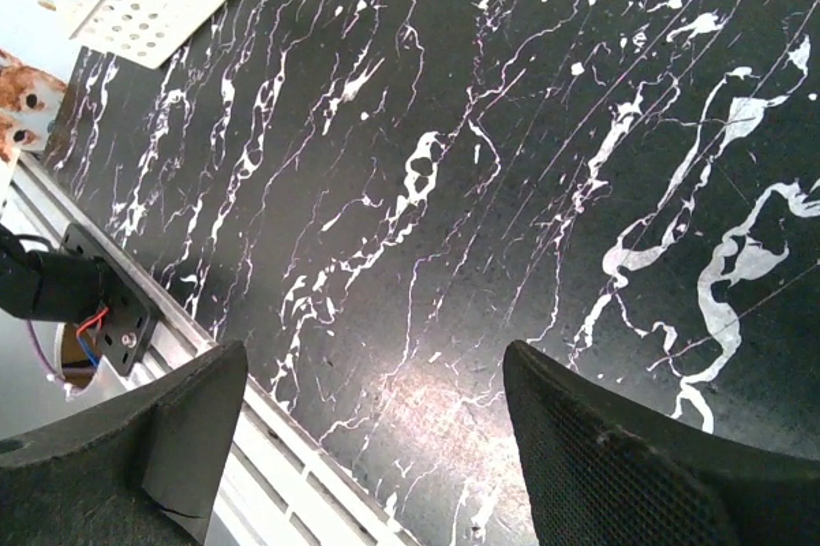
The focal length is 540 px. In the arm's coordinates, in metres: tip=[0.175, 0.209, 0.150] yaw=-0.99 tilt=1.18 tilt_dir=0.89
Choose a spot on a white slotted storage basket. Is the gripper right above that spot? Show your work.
White slotted storage basket: pixel (139, 22)
Spot straight below the gripper: (548, 372)
Offset right in the picture: about -0.314 m
Offset up in the picture: about 0.303 m
Picture right, in the arm's axes = (cos(yaw), sin(yaw)) = (cos(-0.99), sin(-0.99)) = (0.549, -0.836)
Picture up, in the arm's axes = (-sin(yaw), cos(yaw)) = (0.836, 0.549)
Move = offset right * picture right + offset up * picture up = -0.314 * (0.549, -0.836) + 0.303 * (0.836, 0.549) = (0.081, 0.429) m
Target = tip + move = (0.175, 0.209) + (0.081, 0.429) = (0.256, 0.638) m
Distance to move = sqrt(0.081^2 + 0.429^2) = 0.437 m
Lined up (within 0.02 m)? 0.437 >= 0.02, so no
